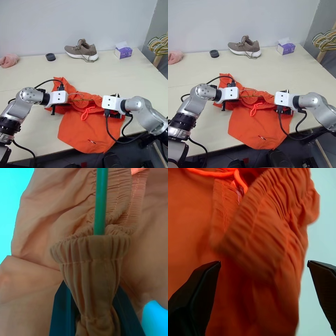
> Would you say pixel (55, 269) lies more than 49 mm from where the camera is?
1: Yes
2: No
1
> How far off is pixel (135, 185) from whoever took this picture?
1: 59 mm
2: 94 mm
2
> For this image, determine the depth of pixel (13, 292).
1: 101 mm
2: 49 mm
1
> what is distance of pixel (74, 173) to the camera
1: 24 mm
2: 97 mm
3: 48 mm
2
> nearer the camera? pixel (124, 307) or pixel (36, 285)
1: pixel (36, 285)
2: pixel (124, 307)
2
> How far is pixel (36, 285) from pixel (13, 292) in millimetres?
19 mm
